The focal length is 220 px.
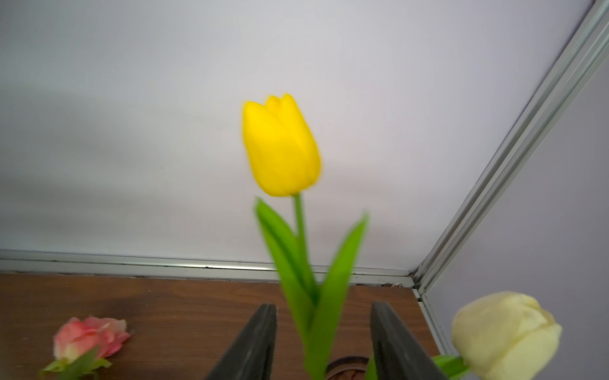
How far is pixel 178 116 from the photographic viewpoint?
308 millimetres

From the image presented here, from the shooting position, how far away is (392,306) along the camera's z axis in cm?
46.1

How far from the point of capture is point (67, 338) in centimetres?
28.8

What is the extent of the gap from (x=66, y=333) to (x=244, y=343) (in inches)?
15.11

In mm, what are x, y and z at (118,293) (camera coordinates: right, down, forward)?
(-341, 177, 412)

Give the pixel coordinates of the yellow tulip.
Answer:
(281, 148)

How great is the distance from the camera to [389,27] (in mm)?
262

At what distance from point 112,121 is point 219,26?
0.634 ft

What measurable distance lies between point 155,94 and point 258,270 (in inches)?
13.42

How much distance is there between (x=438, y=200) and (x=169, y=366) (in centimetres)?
51.2

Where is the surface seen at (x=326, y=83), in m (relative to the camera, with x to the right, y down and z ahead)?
(0.030, -0.133, 0.292)

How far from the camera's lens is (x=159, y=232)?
405mm

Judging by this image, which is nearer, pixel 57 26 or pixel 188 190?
pixel 57 26

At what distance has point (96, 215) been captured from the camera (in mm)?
379

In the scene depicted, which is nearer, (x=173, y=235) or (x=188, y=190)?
(x=188, y=190)

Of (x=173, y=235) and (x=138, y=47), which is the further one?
(x=173, y=235)

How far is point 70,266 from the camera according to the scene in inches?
16.59

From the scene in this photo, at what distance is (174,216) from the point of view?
38.9 centimetres
